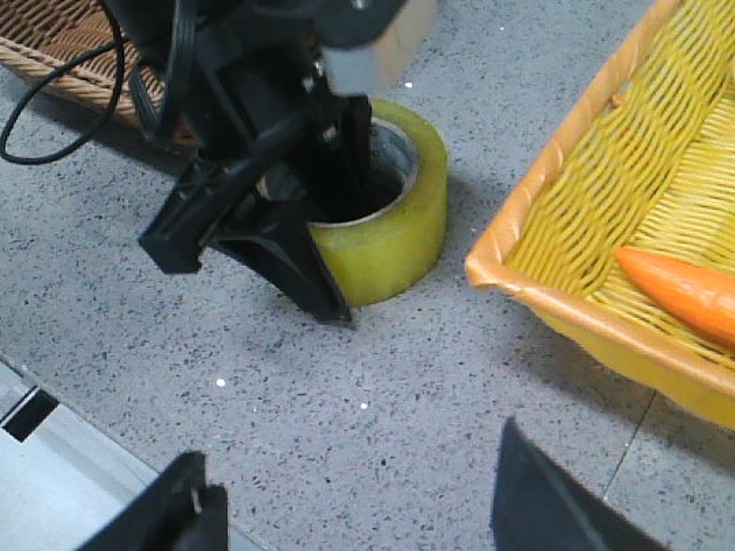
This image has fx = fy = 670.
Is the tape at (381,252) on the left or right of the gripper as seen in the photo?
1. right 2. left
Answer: 1.
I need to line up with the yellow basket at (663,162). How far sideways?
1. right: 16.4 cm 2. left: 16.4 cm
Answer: 1.
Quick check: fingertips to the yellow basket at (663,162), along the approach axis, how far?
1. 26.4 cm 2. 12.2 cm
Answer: 1.
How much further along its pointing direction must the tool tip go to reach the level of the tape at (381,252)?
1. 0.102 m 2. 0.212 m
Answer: 2.
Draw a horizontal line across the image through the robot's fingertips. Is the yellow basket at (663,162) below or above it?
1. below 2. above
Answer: 2.
